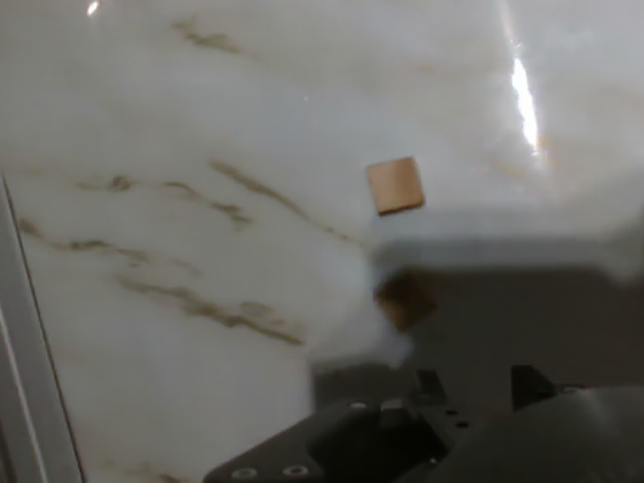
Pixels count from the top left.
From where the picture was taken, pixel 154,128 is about 28 centimetres away.
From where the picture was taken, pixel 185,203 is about 28 centimetres away.
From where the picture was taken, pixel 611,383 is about 25 centimetres away.
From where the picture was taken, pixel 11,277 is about 31 centimetres away.
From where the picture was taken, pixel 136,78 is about 28 centimetres away.
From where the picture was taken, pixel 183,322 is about 29 centimetres away.
